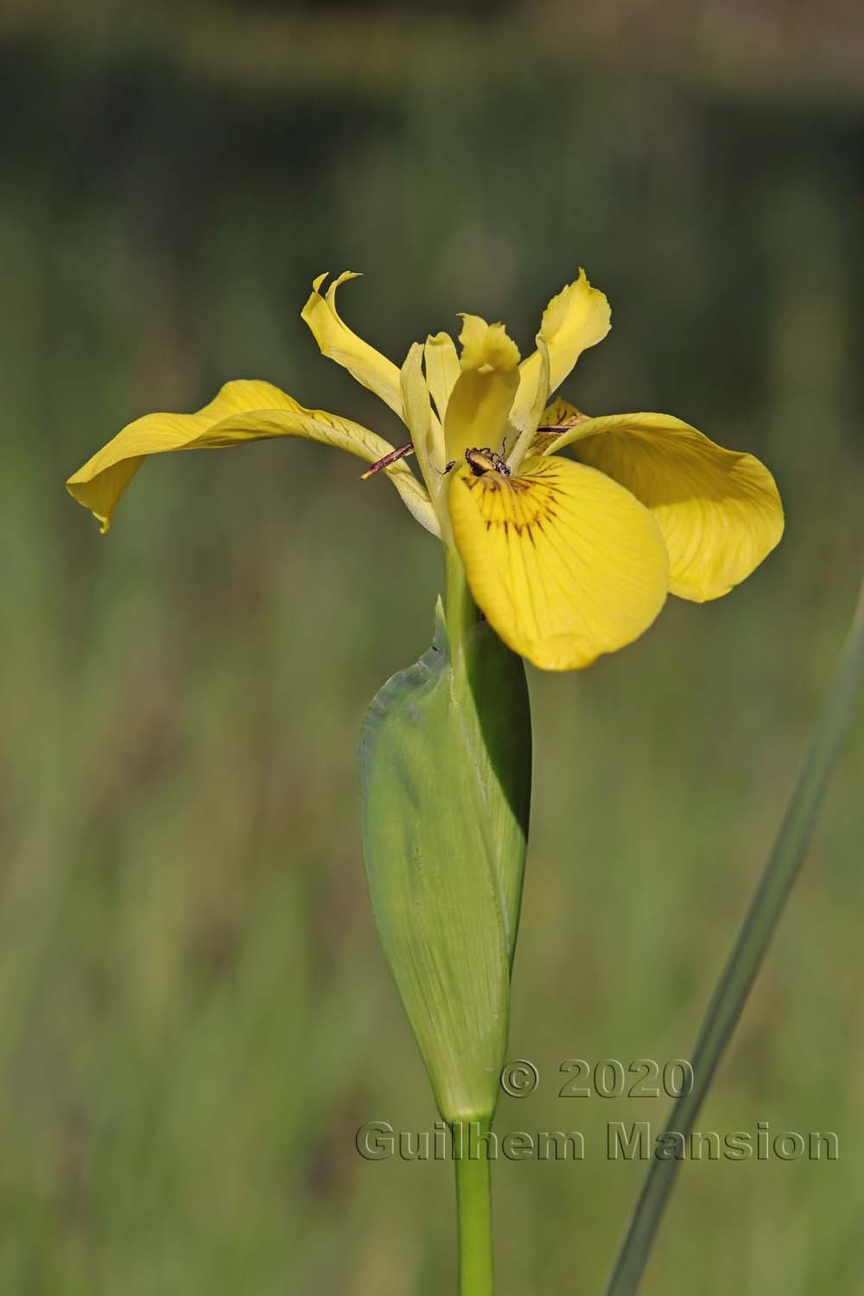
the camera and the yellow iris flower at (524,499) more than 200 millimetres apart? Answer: yes
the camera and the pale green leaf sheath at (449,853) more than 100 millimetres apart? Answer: yes
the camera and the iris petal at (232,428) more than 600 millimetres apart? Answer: no
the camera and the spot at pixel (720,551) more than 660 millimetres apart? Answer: no
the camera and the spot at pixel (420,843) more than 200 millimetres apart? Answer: yes
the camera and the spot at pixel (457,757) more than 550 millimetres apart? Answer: no
